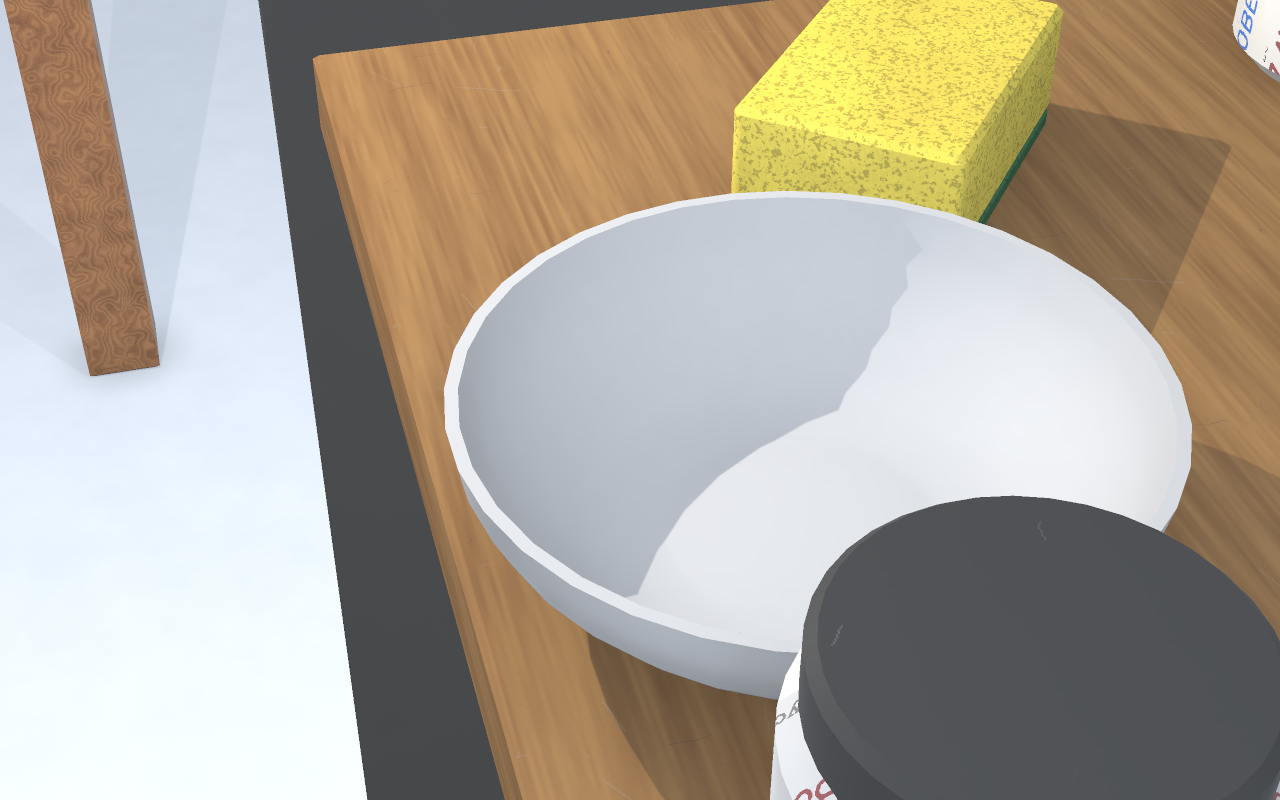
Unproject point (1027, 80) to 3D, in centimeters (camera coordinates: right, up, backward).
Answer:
(11.1, 9.2, -52.5)

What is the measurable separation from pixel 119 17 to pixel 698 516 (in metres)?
1.949

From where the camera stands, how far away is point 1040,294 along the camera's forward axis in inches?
17.17

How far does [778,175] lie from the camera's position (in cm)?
50.5

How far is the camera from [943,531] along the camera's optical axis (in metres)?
0.280

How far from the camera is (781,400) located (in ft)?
1.488

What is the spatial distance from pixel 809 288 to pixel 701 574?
90 mm

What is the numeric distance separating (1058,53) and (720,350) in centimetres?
22.1

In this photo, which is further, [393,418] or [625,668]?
[393,418]

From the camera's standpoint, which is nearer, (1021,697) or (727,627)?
(1021,697)

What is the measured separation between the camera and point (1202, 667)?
25.8 cm

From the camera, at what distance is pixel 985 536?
0.916 feet

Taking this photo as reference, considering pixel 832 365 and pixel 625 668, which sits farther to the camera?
pixel 832 365

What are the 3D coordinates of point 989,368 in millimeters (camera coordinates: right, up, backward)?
(85, 8, -444)

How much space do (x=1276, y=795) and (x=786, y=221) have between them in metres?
0.226

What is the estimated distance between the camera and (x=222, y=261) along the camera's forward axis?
178.7 centimetres

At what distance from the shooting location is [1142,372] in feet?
1.335
